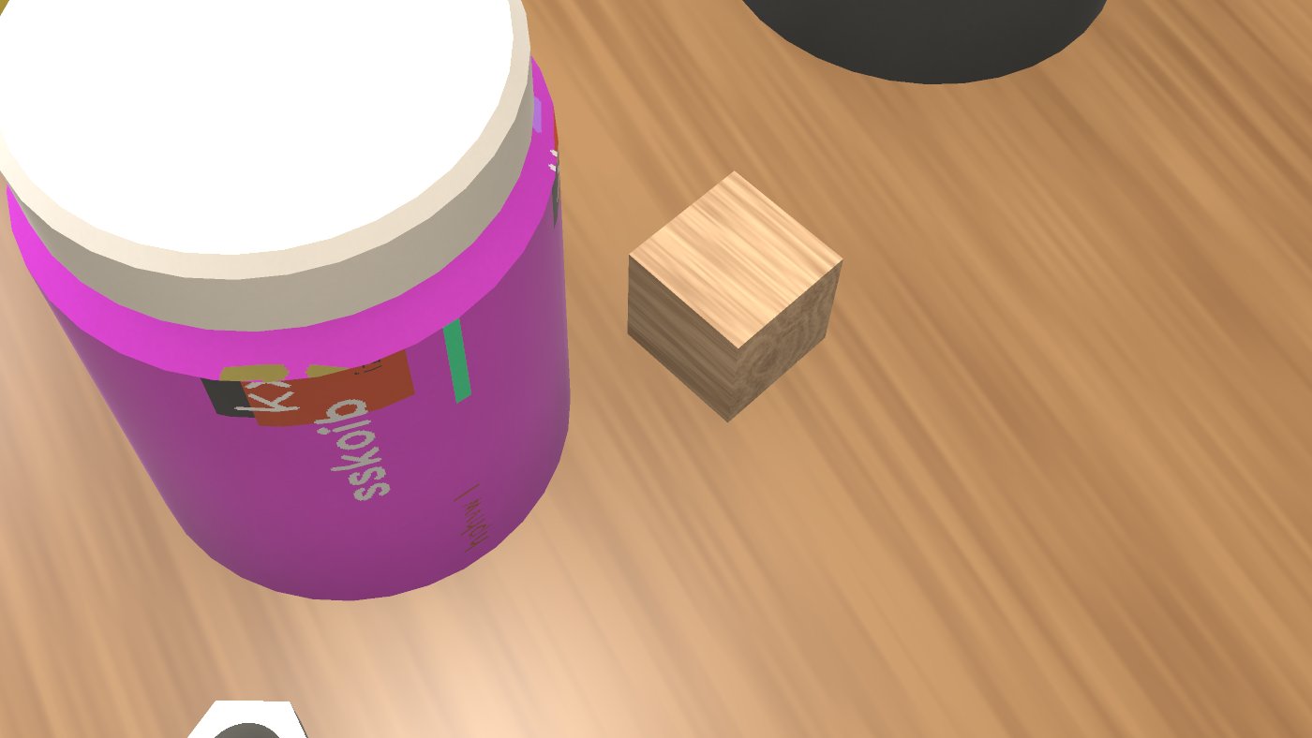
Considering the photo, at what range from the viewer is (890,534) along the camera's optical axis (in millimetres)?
260

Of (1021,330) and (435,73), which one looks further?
(1021,330)

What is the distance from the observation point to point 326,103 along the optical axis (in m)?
0.180

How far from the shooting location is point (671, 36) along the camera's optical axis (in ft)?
1.034

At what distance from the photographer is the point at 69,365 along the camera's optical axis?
27.3 centimetres

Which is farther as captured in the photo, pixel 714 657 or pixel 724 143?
pixel 724 143

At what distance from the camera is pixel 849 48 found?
30.7 centimetres

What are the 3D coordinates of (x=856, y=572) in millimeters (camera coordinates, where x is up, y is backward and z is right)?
(-34, -256, 33)

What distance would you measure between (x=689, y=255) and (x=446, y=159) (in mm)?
86

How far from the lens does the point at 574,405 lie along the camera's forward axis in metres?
0.271

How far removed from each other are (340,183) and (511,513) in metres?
0.085

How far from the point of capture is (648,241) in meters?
0.258

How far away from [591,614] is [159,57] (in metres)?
0.114

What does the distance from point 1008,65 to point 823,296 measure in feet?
0.262

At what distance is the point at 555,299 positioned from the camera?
0.723 feet

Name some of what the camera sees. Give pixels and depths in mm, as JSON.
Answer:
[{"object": "block", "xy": [731, 294], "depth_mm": 253}]

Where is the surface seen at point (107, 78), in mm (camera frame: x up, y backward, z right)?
(34, -182, -65)

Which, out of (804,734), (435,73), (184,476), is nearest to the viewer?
(435,73)
